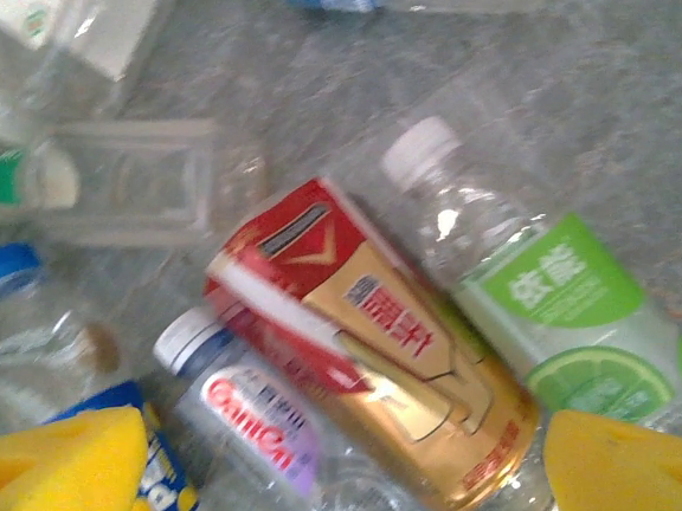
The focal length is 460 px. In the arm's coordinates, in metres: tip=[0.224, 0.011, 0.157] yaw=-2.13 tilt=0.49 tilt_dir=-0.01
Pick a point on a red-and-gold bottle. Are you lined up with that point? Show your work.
Red-and-gold bottle: at (375, 343)
Where the gripper would land: (404, 344)
Error right in the picture ≈ -0.010 m
Error up in the picture ≈ 0.001 m
Picture right, in the arm's axes = (cos(yaw), sin(yaw)) = (cos(-2.13), sin(-2.13)) = (-0.531, -0.848)
Picture up, in the arm's axes = (-sin(yaw), cos(yaw)) = (0.848, -0.531)
Move = error right × picture right + error up × picture up = -0.010 × (-0.531, -0.848) + 0.001 × (0.848, -0.531) = (0.006, 0.008) m
New position = tip + move = (0.224, 0.011) + (0.006, 0.008) = (0.230, 0.019) m
Length of the move = √(0.006² + 0.008²) = 0.010 m
Lined up (within 0.02 m)? 0.010 < 0.02, so yes
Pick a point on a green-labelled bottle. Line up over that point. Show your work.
Green-labelled bottle: at (553, 308)
Where the gripper would land: (404, 344)
Error right in the picture ≈ 0.053 m
Error up in the picture ≈ 0.014 m
Picture right, in the arm's axes = (cos(yaw), sin(yaw)) = (cos(-2.13), sin(-2.13)) = (-0.531, -0.848)
Picture up, in the arm's axes = (-sin(yaw), cos(yaw)) = (0.848, -0.531)
Move = error right × picture right + error up × picture up = 0.053 × (-0.531, -0.848) + 0.014 × (0.848, -0.531) = (-0.016, -0.052) m
New position = tip + move = (0.224, 0.011) + (-0.016, -0.052) = (0.208, -0.041) m
Length of the move = √((-0.016)² + (-0.052)²) = 0.054 m
Lined up already (within 0.02 m)? 0.054 ≥ 0.02, so no
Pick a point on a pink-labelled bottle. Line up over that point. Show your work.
Pink-labelled bottle: at (251, 420)
Where the gripper would land: (404, 344)
Error right in the picture ≈ -0.066 m
Error up in the picture ≈ -0.039 m
Picture right, in the arm's axes = (cos(yaw), sin(yaw)) = (cos(-2.13), sin(-2.13)) = (-0.531, -0.848)
Picture up, in the arm's axes = (-sin(yaw), cos(yaw)) = (0.848, -0.531)
Move = error right × picture right + error up × picture up = -0.066 × (-0.531, -0.848) + (-0.039) × (0.848, -0.531) = (0.002, 0.077) m
New position = tip + move = (0.224, 0.011) + (0.002, 0.077) = (0.226, 0.088) m
Length of the move = √(0.002² + 0.077²) = 0.077 m
Lined up already (within 0.02 m)? 0.077 ≥ 0.02, so no
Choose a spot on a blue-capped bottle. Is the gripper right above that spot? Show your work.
Blue-capped bottle: at (20, 331)
Where the gripper would land: (404, 344)
Error right in the picture ≈ -0.205 m
Error up in the picture ≈ -0.010 m (measured parallel to the ground, though from here the point appears above the landing spot)
Picture right, in the arm's axes = (cos(yaw), sin(yaw)) = (cos(-2.13), sin(-2.13)) = (-0.531, -0.848)
Picture up, in the arm's axes = (-sin(yaw), cos(yaw)) = (0.848, -0.531)
Move = error right × picture right + error up × picture up = -0.205 × (-0.531, -0.848) + (-0.010) × (0.848, -0.531) = (0.100, 0.179) m
New position = tip + move = (0.224, 0.011) + (0.100, 0.179) = (0.324, 0.190) m
Length of the move = √(0.100² + 0.179²) = 0.205 m
Lined up (within 0.02 m)? 0.205 ≥ 0.02, so no
